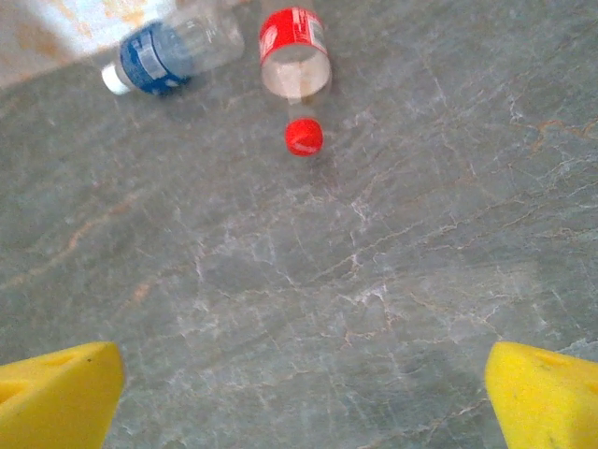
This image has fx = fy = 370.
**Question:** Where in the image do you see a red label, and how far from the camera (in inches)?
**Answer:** (291,27), 12.0 in

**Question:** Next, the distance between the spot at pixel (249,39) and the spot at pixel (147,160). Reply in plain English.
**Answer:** Looks like 7.0 in.

